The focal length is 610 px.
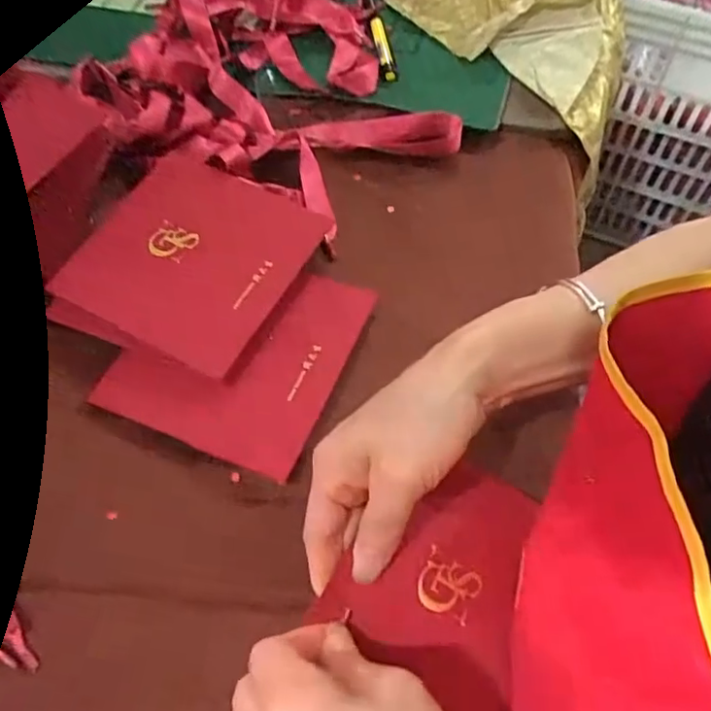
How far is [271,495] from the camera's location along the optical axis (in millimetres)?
349

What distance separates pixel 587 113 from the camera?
1.586 feet

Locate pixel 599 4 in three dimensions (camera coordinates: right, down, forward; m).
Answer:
(0.219, -0.315, 0.544)

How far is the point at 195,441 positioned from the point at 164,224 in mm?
157

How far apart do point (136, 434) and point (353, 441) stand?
6.20 inches

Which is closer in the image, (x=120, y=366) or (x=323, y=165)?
(x=120, y=366)

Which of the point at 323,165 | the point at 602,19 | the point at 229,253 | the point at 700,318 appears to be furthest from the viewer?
the point at 602,19

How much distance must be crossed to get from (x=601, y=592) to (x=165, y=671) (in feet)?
0.711

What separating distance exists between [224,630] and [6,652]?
11.1 cm

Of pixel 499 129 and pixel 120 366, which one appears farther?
pixel 499 129

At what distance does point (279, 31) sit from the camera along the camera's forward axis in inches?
21.06

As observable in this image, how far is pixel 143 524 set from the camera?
1.130 ft

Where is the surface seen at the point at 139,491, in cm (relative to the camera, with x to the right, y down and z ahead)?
(-12.5, 7.9, 35.2)

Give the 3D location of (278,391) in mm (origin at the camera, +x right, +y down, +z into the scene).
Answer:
(-47, 22, 368)

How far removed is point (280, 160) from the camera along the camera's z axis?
18.41 inches

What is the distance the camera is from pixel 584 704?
0.221 metres

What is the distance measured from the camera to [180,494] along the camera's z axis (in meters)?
0.352

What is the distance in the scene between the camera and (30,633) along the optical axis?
315mm

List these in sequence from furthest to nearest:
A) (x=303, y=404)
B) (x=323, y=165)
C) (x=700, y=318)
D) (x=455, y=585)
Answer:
1. (x=323, y=165)
2. (x=303, y=404)
3. (x=455, y=585)
4. (x=700, y=318)

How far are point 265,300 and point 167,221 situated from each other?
0.097m

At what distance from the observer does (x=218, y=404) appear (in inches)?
14.17

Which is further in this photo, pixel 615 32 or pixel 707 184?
pixel 707 184
